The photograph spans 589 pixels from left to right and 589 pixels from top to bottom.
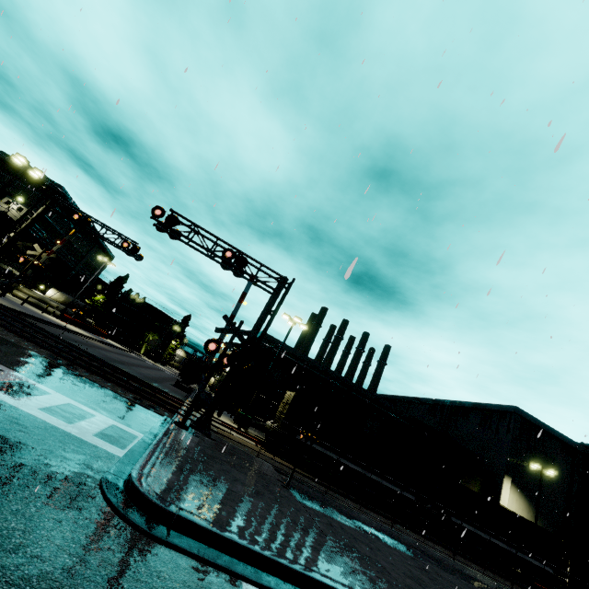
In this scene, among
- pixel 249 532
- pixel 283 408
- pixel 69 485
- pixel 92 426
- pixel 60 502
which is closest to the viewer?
pixel 60 502

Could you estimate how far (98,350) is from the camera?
2984 centimetres

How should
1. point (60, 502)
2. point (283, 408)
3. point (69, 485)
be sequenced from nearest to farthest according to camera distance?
point (60, 502)
point (69, 485)
point (283, 408)

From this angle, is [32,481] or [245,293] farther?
[245,293]

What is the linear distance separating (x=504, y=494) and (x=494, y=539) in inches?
499

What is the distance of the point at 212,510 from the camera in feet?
19.2

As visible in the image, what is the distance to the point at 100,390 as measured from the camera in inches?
494

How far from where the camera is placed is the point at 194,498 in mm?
5992

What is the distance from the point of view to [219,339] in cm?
1368

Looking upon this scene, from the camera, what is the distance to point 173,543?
4.52 metres

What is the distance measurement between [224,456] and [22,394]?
21.9ft

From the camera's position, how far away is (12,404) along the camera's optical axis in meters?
6.59

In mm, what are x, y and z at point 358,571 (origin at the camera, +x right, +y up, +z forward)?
(1452, -6301, 6688)

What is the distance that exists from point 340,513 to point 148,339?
250 ft

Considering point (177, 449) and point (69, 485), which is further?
point (177, 449)

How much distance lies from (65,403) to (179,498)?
211 inches

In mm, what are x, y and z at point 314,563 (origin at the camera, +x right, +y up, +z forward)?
(397, -5406, 5914)

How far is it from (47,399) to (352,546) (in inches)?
371

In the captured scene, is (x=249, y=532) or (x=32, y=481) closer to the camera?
(x=32, y=481)

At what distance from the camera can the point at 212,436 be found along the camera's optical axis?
1385cm

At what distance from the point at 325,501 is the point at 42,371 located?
13.1 meters

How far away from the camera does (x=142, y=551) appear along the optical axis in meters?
4.09

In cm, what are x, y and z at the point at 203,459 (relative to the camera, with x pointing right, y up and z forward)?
(-283, -516, 920)
